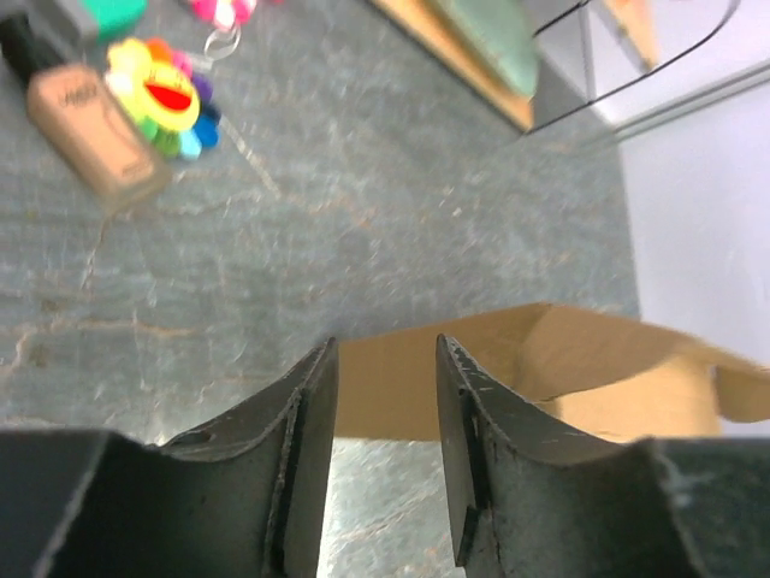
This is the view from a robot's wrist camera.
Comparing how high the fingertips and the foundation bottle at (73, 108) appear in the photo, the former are lower.
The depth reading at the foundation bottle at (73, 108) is 8.9 inches.
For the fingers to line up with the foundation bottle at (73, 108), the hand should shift 6.0 inches left.
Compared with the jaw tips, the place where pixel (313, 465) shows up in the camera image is lower.
